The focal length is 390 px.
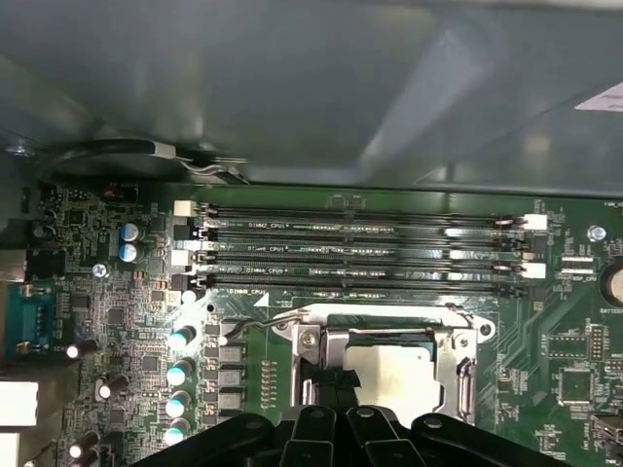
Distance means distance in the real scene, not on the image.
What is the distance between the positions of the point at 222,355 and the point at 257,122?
10.8 cm

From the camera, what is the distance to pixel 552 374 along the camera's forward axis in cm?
18.1

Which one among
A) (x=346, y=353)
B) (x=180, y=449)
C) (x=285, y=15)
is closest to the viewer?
(x=285, y=15)

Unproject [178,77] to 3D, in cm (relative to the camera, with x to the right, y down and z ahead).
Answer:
(-2.8, -3.3, 7.9)

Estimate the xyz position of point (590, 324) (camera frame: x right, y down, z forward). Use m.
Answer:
(0.133, 0.041, 0.182)

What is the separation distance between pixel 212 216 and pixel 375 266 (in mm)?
77

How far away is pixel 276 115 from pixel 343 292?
99 millimetres

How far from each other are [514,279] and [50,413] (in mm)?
203

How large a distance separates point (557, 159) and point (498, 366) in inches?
4.13

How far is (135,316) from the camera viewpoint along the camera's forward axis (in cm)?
17.5

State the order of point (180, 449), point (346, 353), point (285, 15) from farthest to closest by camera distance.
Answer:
1. point (346, 353)
2. point (180, 449)
3. point (285, 15)

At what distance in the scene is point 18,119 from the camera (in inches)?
4.01

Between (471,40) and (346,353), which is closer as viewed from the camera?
(471,40)

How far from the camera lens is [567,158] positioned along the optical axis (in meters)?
0.118

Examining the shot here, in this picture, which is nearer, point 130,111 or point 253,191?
point 130,111

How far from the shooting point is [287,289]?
177 millimetres

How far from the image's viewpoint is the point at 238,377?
0.169 m

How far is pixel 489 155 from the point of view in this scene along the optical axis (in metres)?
0.120

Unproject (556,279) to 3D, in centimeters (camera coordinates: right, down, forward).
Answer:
(11.6, 2.0, 18.1)

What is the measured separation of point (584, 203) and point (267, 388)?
17.4 centimetres

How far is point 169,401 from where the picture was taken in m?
0.166

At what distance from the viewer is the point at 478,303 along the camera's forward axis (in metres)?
0.180

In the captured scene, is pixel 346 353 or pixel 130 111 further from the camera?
pixel 346 353
